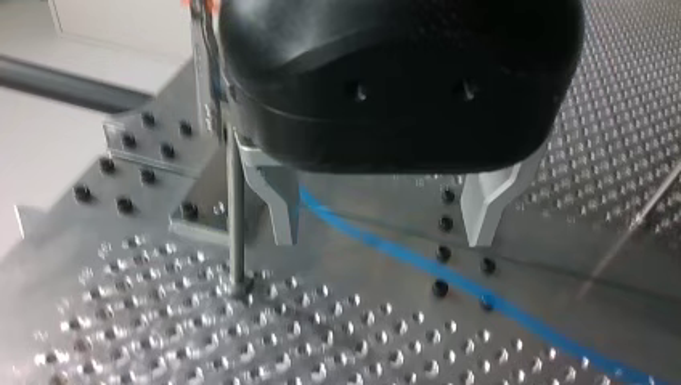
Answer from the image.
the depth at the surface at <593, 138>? The surface at <593, 138> sits about 18.5 inches away.
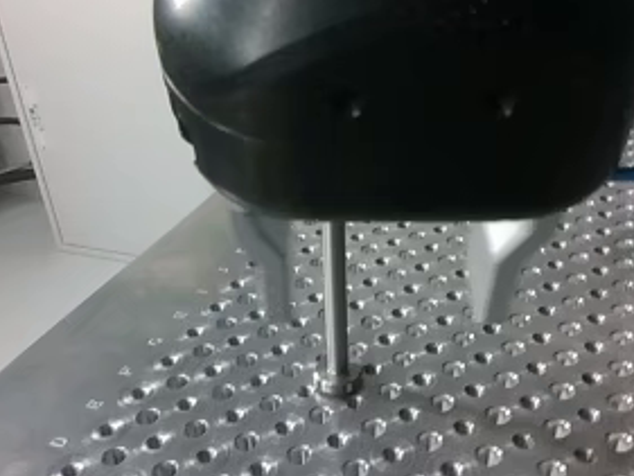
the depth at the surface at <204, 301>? The surface at <204, 301> sits about 12.5 inches away.
